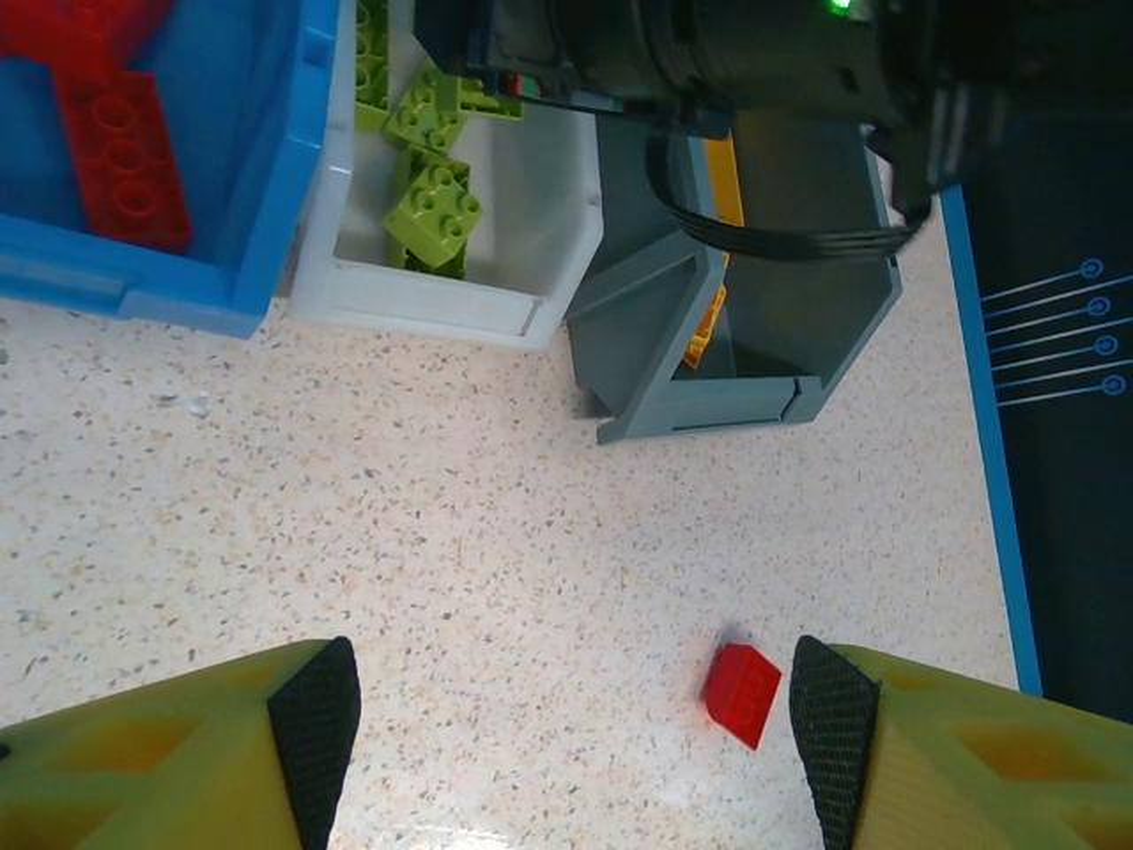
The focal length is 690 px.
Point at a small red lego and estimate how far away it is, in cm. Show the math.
Pixel: (740, 693)
Edge pixels: (727, 728), (754, 648)
Apparent size = √((754 − 727)² + (728 − 648)²) = 84 px
Actual size ≈ 4.6 cm
Depth = focal length × actual size ÷ apparent size = 690 × 4.6 ÷ 84 = 37.8 cm
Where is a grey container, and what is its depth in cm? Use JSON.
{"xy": [709, 381], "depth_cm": 35.5}
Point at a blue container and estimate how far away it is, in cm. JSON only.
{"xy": [160, 284], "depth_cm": 22.3}
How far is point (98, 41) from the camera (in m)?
0.233
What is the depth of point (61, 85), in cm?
24.1
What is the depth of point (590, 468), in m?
0.376
